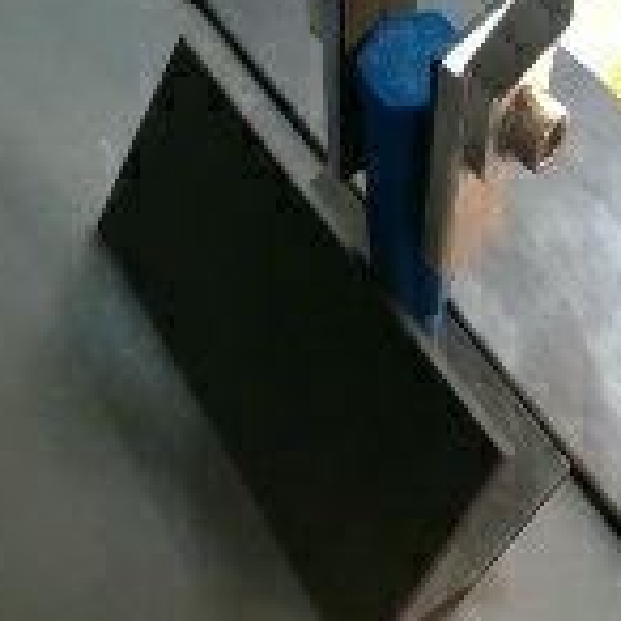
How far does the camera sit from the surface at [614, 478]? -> 32.8 centimetres
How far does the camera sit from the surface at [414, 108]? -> 12.8 centimetres
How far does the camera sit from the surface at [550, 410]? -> 34.7 centimetres
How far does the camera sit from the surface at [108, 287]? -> 17.8 centimetres
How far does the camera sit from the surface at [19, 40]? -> 25.0 centimetres
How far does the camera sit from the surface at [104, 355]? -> 15.8 centimetres
